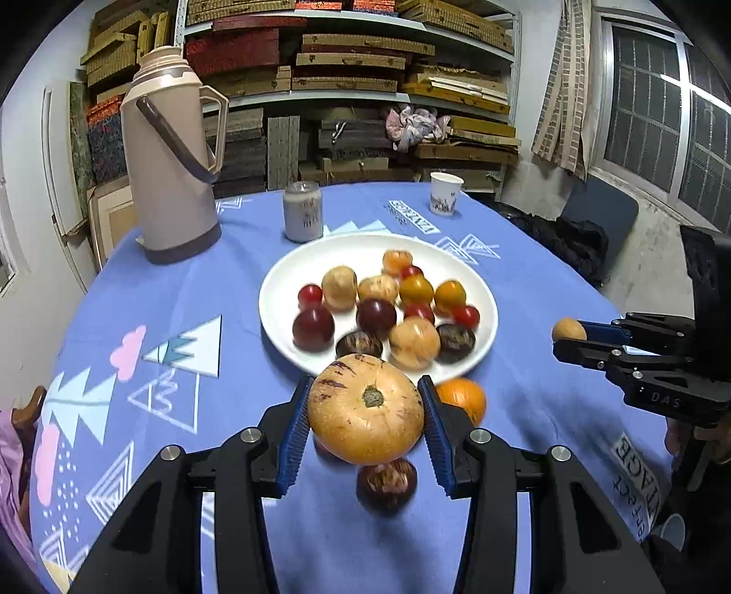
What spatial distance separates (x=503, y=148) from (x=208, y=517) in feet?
6.31

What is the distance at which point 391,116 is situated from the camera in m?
1.22

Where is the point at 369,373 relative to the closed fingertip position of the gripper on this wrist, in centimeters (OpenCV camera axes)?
(0.1, -1.0, -2.3)

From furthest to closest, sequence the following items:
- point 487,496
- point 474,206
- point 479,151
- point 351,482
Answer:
point 479,151 > point 474,206 > point 351,482 > point 487,496

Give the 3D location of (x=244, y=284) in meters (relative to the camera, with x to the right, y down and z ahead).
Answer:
(-0.163, -0.035, 0.349)

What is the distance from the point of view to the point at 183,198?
1.150 ft

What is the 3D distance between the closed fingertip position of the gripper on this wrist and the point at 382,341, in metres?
0.14

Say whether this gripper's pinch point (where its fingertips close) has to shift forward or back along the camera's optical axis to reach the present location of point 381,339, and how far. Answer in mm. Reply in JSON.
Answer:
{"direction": "forward", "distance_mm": 137}

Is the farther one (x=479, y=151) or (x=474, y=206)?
(x=479, y=151)

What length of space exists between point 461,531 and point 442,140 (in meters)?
1.58

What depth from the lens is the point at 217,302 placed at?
1.048 feet

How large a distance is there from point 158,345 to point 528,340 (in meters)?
0.44

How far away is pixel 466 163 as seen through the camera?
1.40 metres

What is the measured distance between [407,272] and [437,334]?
114mm

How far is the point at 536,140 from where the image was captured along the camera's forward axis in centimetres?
121.6

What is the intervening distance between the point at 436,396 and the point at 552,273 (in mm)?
448

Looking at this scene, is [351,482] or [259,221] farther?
[259,221]

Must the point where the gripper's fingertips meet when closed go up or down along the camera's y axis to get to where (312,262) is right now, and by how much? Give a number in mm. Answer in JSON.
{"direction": "up", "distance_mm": 98}

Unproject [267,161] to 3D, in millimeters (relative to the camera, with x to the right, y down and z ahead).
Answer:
(-498, -753, 1213)

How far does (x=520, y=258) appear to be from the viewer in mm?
448

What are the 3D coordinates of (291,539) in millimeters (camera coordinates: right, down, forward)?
(-51, 155, 139)

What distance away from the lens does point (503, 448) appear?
0.07 m

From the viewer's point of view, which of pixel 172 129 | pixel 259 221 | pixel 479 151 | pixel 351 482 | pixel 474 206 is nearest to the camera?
pixel 351 482

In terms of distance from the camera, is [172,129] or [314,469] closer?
[314,469]

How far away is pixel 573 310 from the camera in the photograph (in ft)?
1.13

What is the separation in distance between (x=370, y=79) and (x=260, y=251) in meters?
1.22

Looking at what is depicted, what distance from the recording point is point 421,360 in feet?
0.76
